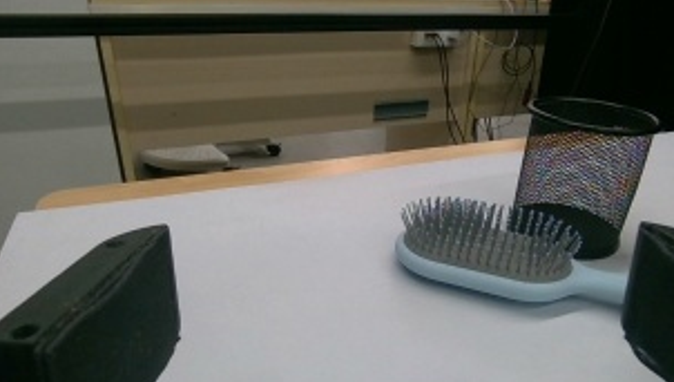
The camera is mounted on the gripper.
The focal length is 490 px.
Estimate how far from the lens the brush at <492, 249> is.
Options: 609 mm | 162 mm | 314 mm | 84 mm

314 mm

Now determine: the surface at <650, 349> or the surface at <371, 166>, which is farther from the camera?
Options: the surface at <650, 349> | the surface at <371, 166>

the surface at <371, 166>

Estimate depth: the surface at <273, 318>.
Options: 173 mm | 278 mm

278 mm

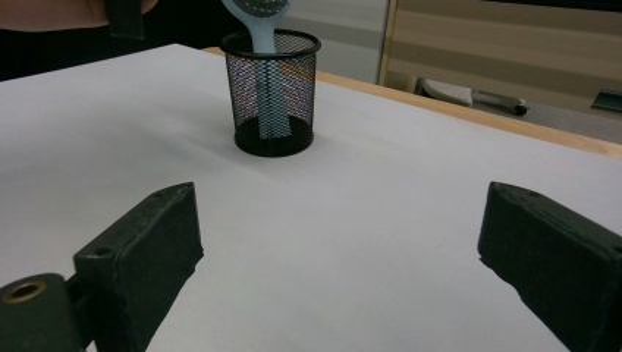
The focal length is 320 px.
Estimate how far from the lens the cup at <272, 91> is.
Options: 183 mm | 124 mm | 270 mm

270 mm

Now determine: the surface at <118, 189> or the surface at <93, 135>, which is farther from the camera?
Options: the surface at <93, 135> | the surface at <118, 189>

the surface at <93, 135>

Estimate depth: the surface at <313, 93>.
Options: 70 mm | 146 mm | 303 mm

303 mm

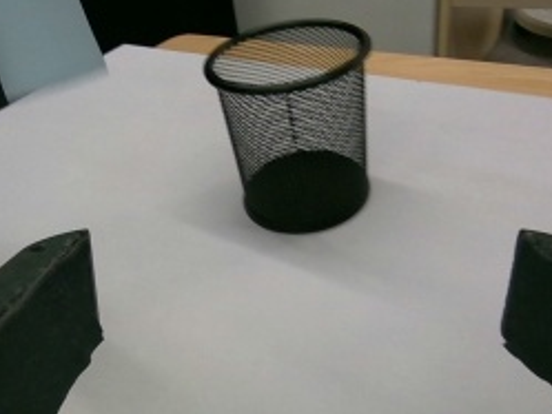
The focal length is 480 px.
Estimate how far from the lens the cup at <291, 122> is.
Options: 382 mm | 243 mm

243 mm

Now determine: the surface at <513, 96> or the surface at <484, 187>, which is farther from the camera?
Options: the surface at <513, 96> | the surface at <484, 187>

the surface at <513, 96>

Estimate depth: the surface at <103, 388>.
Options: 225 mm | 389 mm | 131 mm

225 mm

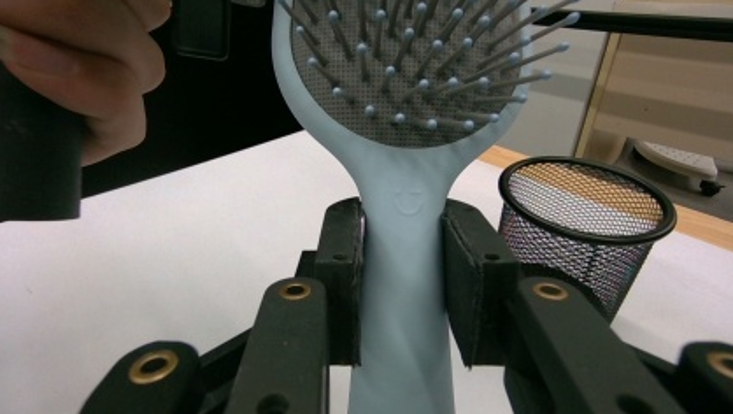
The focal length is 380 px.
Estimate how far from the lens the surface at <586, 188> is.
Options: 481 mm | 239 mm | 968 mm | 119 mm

239 mm

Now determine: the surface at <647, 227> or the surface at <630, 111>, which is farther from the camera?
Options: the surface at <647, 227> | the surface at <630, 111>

the surface at <630, 111>

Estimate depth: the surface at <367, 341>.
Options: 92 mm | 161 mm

92 mm

